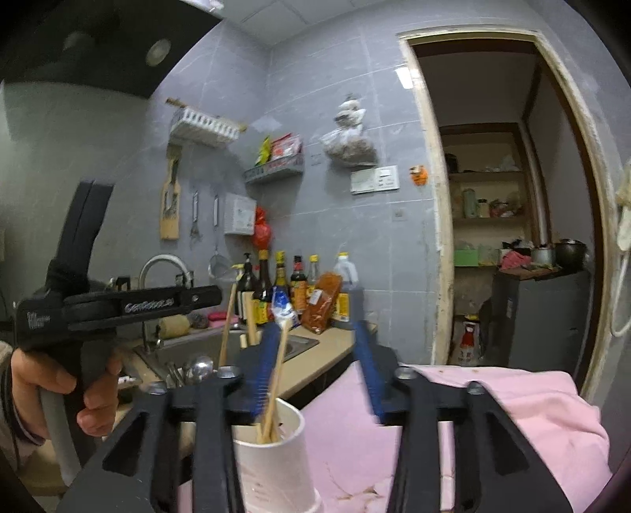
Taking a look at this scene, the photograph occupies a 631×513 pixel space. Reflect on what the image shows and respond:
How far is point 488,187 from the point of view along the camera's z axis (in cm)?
158.5

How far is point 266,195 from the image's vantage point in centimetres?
107.4

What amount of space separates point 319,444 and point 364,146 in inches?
31.84

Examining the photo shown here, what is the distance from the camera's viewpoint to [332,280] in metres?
0.792

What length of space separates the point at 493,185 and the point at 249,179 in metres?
1.911

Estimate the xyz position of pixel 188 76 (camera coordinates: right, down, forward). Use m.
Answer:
(-0.519, -0.777, 0.685)

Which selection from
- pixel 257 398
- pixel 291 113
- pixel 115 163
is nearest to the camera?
pixel 257 398

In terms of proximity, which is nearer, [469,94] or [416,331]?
[416,331]

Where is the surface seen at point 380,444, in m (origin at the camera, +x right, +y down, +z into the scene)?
(0.087, 0.233, 0.239)

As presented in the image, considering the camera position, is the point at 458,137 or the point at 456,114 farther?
the point at 458,137

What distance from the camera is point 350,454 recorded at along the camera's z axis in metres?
0.229

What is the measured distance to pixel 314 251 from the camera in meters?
0.941

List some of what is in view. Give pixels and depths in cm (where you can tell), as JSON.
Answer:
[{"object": "pink cloth", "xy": [532, 406]}, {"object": "white paper cup", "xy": [273, 446], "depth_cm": 12.1}]

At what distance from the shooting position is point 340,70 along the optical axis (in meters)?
0.839

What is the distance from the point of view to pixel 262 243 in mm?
995

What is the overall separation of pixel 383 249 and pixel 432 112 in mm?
559

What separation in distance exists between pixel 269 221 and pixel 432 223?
2.256ft

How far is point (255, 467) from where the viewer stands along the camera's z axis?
0.408ft
